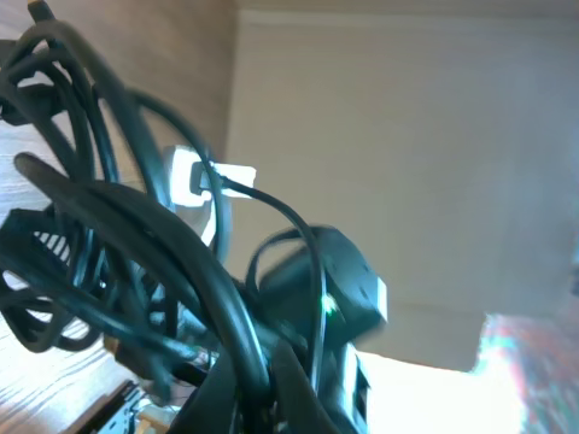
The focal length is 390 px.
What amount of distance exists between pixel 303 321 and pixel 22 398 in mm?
367

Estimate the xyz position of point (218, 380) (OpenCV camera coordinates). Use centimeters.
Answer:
(-1.3, 2.9, 6.9)

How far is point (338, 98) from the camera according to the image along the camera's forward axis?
89.8 cm

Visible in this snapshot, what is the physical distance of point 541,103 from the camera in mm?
826

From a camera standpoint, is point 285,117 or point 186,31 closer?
point 186,31

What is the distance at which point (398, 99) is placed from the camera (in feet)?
2.868

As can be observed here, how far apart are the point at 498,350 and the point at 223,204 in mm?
2542

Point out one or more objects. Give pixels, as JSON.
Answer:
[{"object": "cables", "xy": [91, 241]}]

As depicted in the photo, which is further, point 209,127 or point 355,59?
point 355,59

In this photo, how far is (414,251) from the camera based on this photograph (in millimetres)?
915

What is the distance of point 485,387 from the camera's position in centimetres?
236.3

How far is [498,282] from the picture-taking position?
0.895 meters

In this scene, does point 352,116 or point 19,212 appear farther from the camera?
point 352,116

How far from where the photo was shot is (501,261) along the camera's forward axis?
88.8 cm

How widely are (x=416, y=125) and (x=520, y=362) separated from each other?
2.061 m

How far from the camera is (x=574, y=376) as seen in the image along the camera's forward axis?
2.280 metres

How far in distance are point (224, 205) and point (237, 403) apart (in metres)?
0.194

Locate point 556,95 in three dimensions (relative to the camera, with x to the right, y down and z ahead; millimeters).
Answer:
(533, -243, 819)
